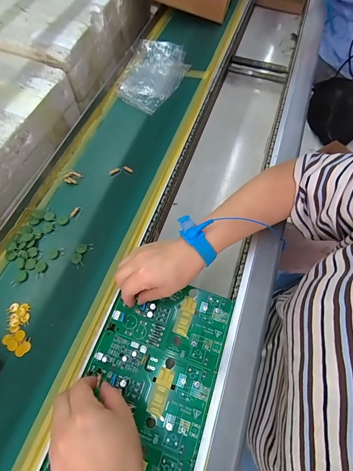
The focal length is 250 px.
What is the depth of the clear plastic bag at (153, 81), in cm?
55.9
